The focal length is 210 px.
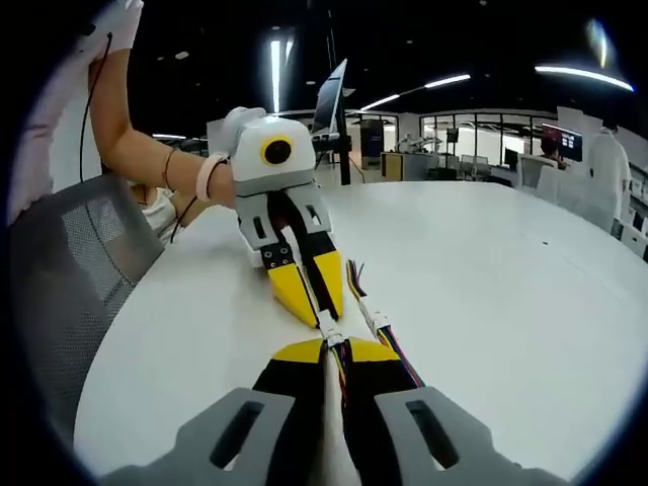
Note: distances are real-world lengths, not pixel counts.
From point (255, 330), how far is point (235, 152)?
153 millimetres

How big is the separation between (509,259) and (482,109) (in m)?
6.588

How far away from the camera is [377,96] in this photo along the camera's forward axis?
4751 mm

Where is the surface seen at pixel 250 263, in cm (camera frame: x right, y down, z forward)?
(-9.2, 2.0, 23.0)

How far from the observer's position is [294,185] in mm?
200

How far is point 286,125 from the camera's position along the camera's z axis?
160 millimetres

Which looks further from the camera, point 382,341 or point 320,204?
point 320,204

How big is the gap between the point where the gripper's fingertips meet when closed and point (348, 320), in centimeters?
2.1

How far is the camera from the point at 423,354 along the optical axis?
0.113 meters

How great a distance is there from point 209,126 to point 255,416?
6.738 meters

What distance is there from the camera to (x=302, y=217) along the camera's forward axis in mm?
184

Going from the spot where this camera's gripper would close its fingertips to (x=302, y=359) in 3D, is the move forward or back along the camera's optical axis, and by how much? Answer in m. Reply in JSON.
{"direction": "back", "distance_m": 0.041}

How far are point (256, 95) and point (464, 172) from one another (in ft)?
17.713

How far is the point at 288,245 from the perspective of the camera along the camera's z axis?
0.166 metres

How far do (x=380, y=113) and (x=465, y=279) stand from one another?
21.461 ft

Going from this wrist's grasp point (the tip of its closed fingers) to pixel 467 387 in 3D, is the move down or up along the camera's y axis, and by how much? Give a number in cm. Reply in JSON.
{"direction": "down", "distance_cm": 2.6}

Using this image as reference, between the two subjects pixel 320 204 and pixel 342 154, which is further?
pixel 342 154

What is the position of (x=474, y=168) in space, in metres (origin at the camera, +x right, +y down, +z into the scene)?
(3.422, -1.855, 4.034)

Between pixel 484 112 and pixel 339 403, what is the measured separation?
6687mm

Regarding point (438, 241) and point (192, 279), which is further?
point (438, 241)

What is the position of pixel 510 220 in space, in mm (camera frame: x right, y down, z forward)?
(375, -54, 328)

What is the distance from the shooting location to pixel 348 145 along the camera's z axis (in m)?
0.693

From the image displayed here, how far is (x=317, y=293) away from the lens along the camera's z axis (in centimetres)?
16.4

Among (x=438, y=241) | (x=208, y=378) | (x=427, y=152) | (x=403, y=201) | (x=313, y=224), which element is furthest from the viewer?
(x=427, y=152)

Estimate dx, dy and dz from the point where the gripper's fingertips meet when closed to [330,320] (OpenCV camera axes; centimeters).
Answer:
(-1.2, -0.3, 1.5)

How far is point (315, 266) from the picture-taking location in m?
0.161

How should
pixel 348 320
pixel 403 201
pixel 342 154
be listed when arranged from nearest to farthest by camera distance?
pixel 348 320
pixel 403 201
pixel 342 154
